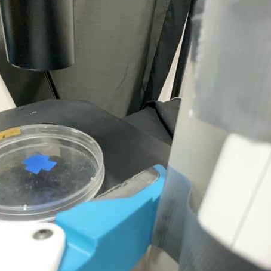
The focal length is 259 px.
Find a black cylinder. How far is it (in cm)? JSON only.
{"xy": [37, 32], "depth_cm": 16.0}
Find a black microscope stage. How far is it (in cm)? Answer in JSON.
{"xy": [128, 139], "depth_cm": 25.5}
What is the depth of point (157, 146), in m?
0.248
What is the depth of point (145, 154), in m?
0.237
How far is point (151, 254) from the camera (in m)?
0.140
